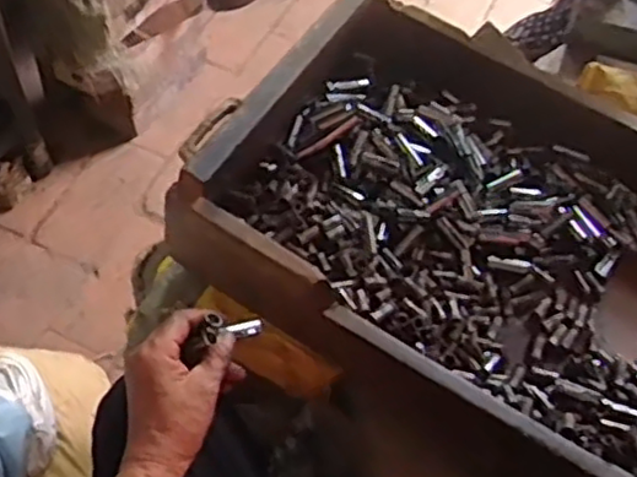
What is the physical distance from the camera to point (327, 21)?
0.746 m

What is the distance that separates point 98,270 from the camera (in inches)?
46.78

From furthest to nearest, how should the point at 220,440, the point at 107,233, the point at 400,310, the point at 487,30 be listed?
the point at 107,233 > the point at 487,30 > the point at 400,310 > the point at 220,440

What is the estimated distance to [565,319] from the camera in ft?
2.433

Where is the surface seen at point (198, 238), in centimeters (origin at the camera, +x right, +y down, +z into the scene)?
(-10.2, 0.0, 66.7)

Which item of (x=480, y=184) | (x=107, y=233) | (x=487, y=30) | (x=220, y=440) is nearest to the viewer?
(x=220, y=440)

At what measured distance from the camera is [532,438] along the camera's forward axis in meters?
0.637

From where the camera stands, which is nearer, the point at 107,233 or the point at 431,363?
the point at 431,363

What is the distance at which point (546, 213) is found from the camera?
2.523 feet

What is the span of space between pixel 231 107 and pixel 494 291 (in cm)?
29.0

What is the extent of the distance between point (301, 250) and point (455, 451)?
0.209m

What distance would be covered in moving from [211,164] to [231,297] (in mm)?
129

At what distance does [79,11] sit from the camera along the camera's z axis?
3.481ft

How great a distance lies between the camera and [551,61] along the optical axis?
3.486 feet

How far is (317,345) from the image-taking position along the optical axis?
26.84 inches

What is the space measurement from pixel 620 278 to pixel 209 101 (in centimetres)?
78.2

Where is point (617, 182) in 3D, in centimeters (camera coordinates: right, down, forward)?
(28.6, -5.4, 79.9)

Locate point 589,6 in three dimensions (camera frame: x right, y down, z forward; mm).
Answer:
(313, -269, 960)

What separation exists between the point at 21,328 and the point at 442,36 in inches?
28.36

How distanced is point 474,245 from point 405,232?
6.6 centimetres

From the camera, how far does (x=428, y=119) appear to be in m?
0.779

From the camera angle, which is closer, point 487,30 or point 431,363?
point 431,363

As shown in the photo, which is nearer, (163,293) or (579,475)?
(579,475)
